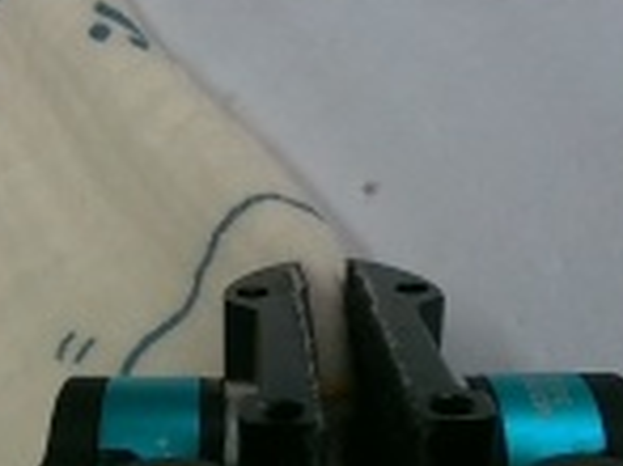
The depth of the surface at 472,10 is 13.6cm.
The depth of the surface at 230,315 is 9.5cm.
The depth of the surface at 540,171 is 12.2cm.
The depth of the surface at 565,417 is 8.3cm.
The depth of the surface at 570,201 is 12.0cm.
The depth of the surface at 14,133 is 14.5cm.
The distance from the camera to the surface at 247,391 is 8.6cm.
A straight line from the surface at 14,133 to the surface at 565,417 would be 9.9cm long.
